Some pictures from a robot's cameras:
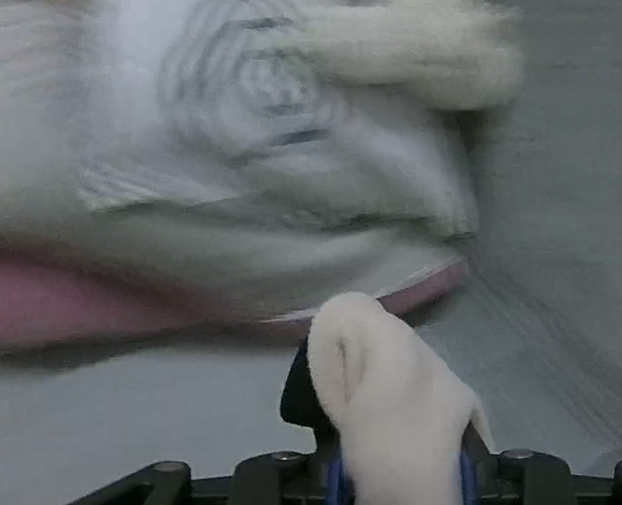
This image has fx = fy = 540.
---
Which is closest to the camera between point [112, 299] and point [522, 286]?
Point [112, 299].

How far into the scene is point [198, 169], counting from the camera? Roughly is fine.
Estimated at 35 centimeters.

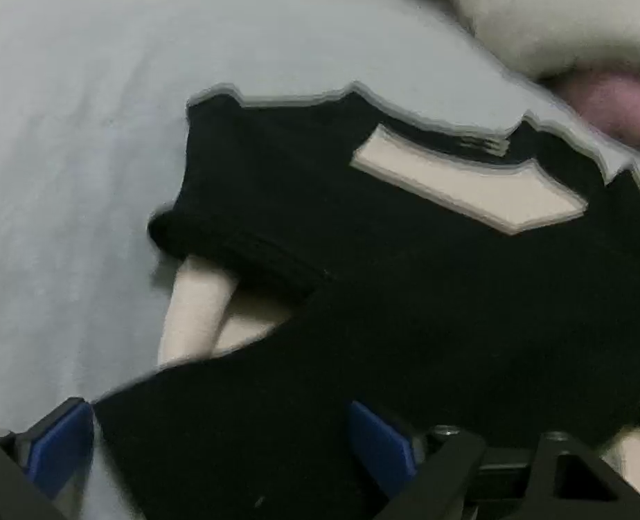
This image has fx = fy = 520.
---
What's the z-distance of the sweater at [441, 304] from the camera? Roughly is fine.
Depth: 20 centimeters.

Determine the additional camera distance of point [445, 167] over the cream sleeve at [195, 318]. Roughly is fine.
14 centimeters more distance.

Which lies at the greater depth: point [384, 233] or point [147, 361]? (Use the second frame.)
Point [384, 233] is deeper.

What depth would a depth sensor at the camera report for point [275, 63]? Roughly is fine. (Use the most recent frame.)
It's roughly 40 centimeters from the lens.

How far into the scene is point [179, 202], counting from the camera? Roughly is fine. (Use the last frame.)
I'd estimate 20 centimeters.

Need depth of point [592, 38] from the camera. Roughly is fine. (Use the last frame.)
Looks like 49 centimeters.

